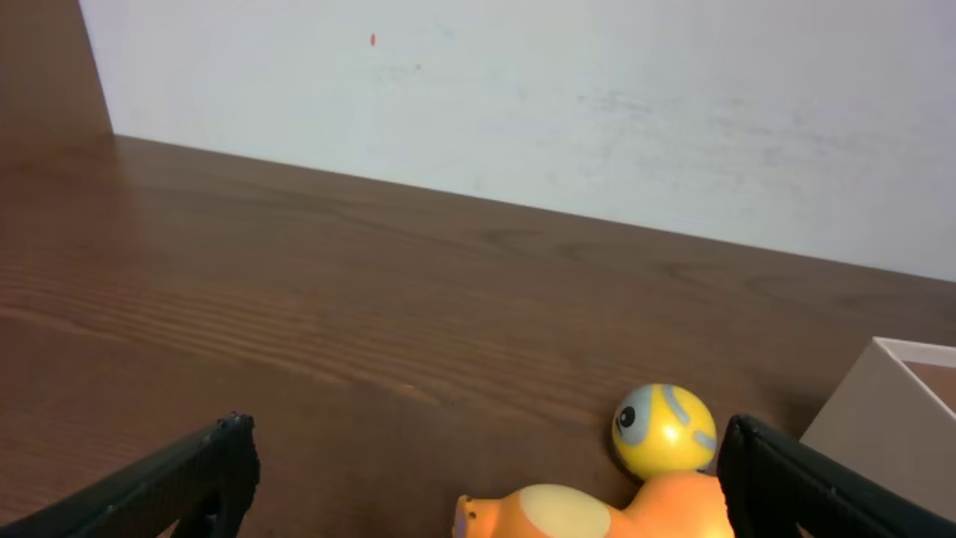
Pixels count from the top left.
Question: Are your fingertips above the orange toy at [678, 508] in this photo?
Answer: yes

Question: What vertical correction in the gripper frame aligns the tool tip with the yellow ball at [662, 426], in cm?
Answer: down 12.1 cm

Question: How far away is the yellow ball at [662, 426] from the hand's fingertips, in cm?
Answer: 20.3 cm

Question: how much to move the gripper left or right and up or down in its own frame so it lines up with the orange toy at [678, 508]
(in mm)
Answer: right 88 mm, down 117 mm

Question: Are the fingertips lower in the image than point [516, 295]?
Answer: yes

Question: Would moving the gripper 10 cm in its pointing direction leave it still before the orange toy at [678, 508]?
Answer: no

